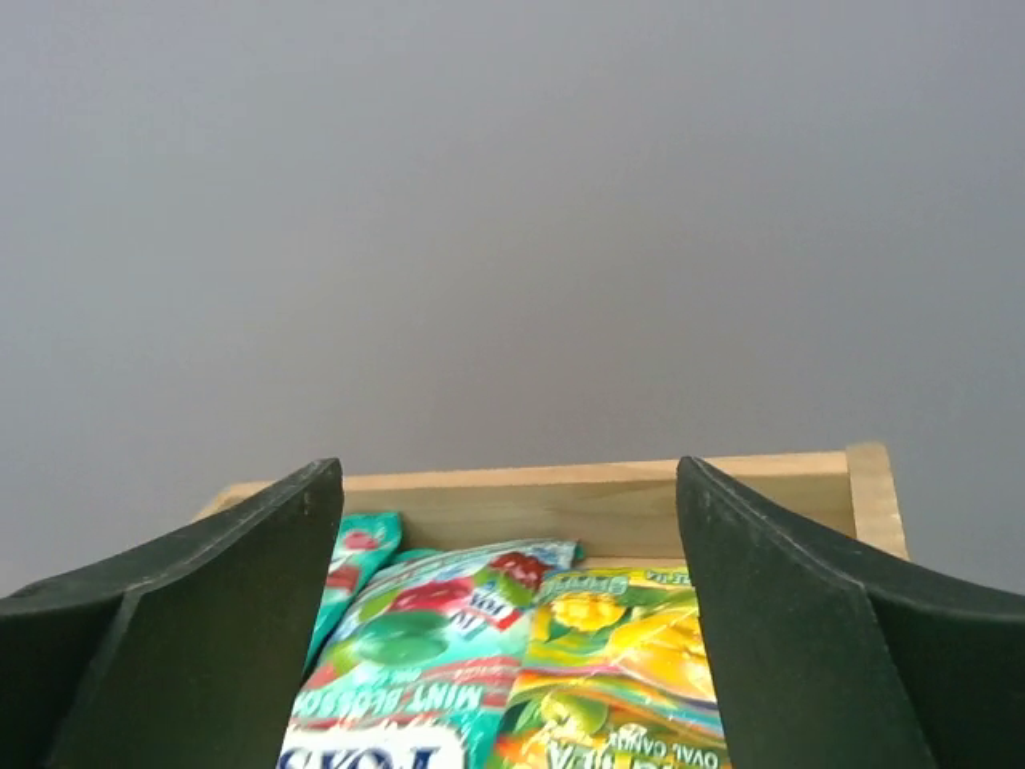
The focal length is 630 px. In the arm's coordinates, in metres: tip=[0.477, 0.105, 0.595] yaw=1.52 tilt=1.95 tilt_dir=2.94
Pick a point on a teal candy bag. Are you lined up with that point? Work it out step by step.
Teal candy bag: pixel (369, 537)
Where the gripper would land if lowered straight down: (634, 754)
Error right in the image ≈ -0.131 m
Error up in the image ≈ 0.163 m
Image right, in the arm's axes = (cos(yaw), sin(yaw)) = (cos(1.52), sin(1.52)) = (0.051, 0.999)
Image up, in the arm's axes = (-sin(yaw), cos(yaw)) = (-0.999, 0.051)
Move = error right × image right + error up × image up = -0.131 × (0.051, 0.999) + 0.163 × (-0.999, 0.051) = (-0.170, -0.123) m
Goal = tip + move = (0.477, 0.105) + (-0.170, -0.123) = (0.307, -0.018) m
Length of the move = √((-0.170)² + (-0.123)²) = 0.210 m
Lined up (within 0.02 m)? 0.210 ≥ 0.02, so no
